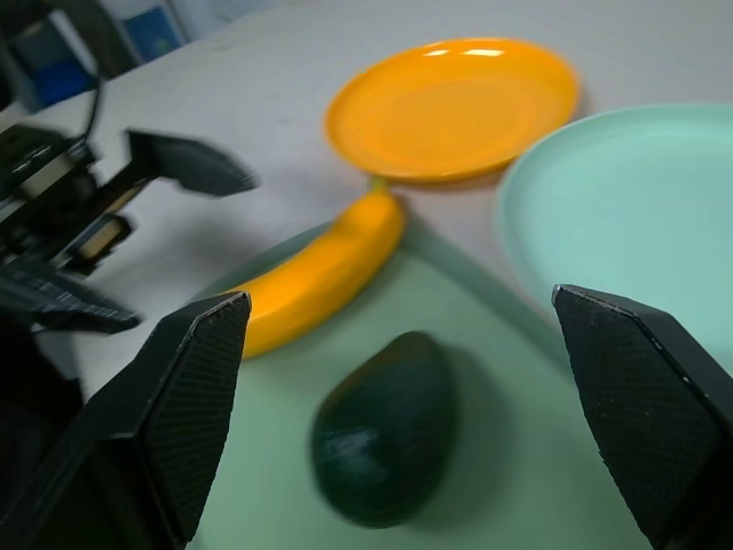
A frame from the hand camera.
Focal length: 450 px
Q: How far is it from pixel (48, 146) over to pixel (195, 148) (centimetres)?
A: Approximately 5.9 centimeters
Q: How far is it from pixel (643, 352) over to pixel (73, 180) (centimetres)?
A: Approximately 21.6 centimeters
Q: How far is it from pixel (391, 212) over to pixel (214, 414) (centimetres)?
A: Approximately 19.5 centimeters
